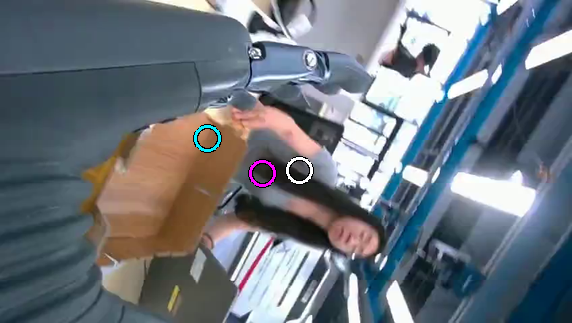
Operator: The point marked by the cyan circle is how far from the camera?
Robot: 451mm.
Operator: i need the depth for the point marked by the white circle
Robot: 1016mm.
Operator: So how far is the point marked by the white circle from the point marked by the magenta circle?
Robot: 128mm.
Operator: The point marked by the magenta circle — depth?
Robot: 1019mm.
